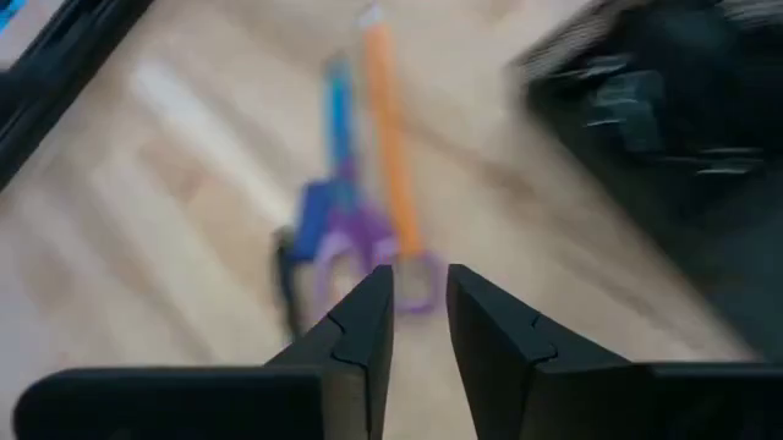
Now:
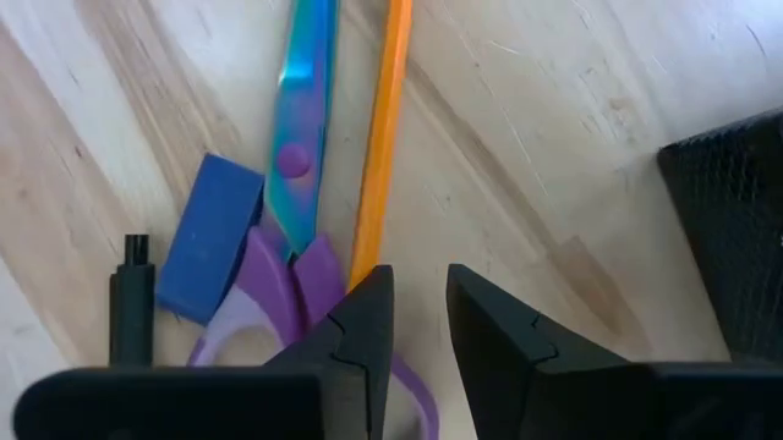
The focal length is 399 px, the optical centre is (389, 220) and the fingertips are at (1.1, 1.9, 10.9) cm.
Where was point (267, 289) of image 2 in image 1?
[343, 224]
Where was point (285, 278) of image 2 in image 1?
[352, 209]
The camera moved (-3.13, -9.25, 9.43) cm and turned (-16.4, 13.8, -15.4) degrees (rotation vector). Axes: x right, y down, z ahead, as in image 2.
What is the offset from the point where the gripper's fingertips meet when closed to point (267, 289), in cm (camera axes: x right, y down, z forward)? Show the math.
Same point in image 1: (343, 224)
Lens distortion: small
With the camera's turn undone = (343, 224) rotated by (16.4, -13.8, 15.4) degrees = (254, 76)
Parallax in y = 76 - 289 = -213 px
Pixels from centre = 76 - 220 = -144 px
Depth = (focal length * move down - pixels from centre * move ahead) / parallax = (399 * (-9.25) - (-144) * 9.43) / (-213) = (-3690.75 - (-1357.92)) / (-213) = -2332.83 / (-213) = 11.0 cm
Right of the camera = (x - centre x) * depth / focal length = (267 - 389) * 11.0 / 399 = -3.4 cm
Down from the camera = (y - centre y) * depth / focal length = (289 - 220) * 11.0 / 399 = 1.9 cm
Offset = (right, down, depth) - fingertips = (-3.4, 1.9, 11.0) - (1.1, 1.9, 10.9) = (-4.5, 0.0, 0.1) cm
Between the fingers? maybe
